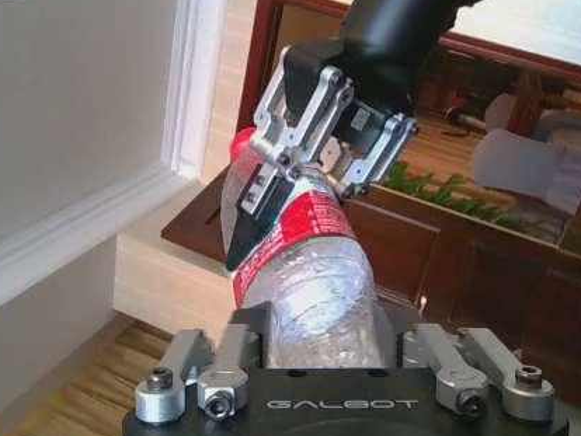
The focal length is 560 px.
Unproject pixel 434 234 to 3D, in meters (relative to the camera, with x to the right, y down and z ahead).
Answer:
(0.570, 0.065, 2.185)

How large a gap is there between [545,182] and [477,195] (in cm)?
24.8

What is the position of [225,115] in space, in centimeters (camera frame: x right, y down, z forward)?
(-30.3, -48.0, 256.7)

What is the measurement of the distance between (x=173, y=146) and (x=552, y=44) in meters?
1.730

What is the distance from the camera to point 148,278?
8.055 feet

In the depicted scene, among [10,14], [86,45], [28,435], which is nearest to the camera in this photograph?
[10,14]

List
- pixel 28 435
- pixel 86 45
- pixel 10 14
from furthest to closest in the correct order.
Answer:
pixel 28 435 > pixel 86 45 > pixel 10 14

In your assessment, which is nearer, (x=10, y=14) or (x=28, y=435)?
(x=10, y=14)

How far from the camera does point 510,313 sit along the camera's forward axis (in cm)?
211.9

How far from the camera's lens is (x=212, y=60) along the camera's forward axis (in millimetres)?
2408

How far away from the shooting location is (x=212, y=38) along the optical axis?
2356mm

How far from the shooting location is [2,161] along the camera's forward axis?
71.92 inches

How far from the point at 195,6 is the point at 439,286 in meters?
1.518

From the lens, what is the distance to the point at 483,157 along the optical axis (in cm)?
211.6

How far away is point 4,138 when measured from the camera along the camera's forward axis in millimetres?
1793

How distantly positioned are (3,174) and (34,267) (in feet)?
1.200

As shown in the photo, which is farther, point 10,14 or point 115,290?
point 115,290

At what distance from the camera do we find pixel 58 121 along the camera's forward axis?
197.8cm

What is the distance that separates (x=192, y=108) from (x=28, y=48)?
93.6cm

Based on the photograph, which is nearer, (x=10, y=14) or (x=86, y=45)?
(x=10, y=14)

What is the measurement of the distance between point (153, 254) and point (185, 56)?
87.7 cm

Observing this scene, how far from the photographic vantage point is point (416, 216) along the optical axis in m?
2.223

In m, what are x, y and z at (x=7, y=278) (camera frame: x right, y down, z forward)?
(-0.985, 0.209, 1.940)
